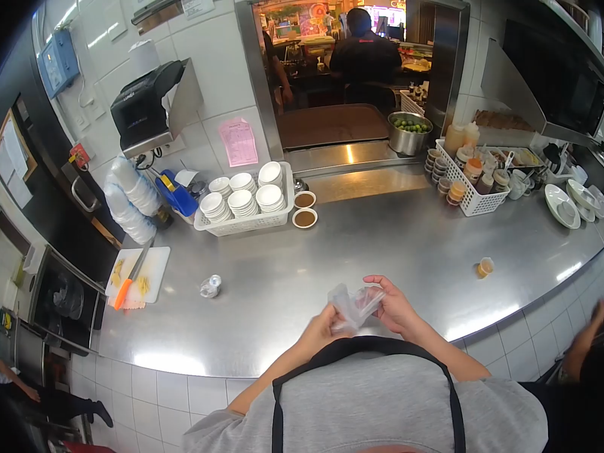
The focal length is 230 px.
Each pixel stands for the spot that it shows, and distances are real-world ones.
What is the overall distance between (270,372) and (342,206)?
53.0 cm

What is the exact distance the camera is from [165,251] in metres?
0.71

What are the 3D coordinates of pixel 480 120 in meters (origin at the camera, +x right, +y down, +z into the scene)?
(0.662, -0.409, 0.615)

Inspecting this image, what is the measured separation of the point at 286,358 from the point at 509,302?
0.60 meters

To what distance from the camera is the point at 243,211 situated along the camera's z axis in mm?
666

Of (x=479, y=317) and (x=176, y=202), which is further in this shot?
(x=176, y=202)

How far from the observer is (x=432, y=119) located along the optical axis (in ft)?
2.37

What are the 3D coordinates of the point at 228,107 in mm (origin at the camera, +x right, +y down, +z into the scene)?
(-218, -343, 587)

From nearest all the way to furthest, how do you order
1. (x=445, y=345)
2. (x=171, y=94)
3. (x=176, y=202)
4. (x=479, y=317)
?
1. (x=445, y=345)
2. (x=171, y=94)
3. (x=479, y=317)
4. (x=176, y=202)

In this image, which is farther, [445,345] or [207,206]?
[207,206]

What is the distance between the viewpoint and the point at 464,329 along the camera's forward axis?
0.42m

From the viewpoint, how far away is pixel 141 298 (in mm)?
601

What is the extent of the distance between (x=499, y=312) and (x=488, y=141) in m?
0.78

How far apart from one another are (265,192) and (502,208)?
0.85 meters

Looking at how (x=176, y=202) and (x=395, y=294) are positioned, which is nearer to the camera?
(x=395, y=294)

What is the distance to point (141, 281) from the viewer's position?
0.64 metres

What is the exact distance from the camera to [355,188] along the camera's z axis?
79.0 centimetres

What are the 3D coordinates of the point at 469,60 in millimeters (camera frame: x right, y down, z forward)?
(526, -550, 455)

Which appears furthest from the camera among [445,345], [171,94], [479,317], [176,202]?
[176,202]

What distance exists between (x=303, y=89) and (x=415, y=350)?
2.14m

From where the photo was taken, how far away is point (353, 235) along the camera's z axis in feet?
2.09

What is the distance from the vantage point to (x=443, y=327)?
0.45 m

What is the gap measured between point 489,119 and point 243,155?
925 mm
